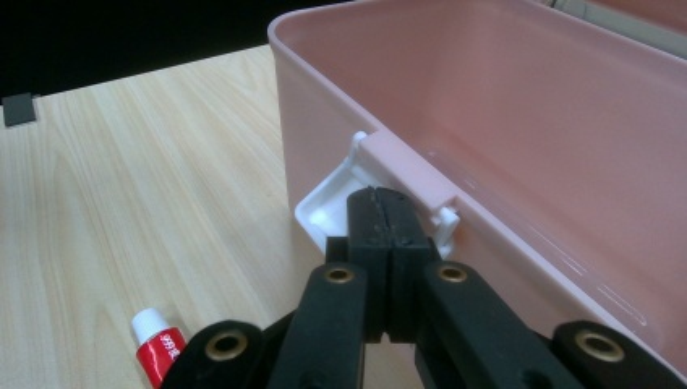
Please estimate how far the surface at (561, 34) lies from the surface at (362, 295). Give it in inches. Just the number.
8
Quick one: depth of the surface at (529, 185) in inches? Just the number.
10
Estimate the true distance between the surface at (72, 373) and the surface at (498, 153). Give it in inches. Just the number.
11
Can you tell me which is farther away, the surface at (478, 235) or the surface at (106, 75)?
surface at (106, 75)
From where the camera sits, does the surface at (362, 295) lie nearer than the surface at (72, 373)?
yes
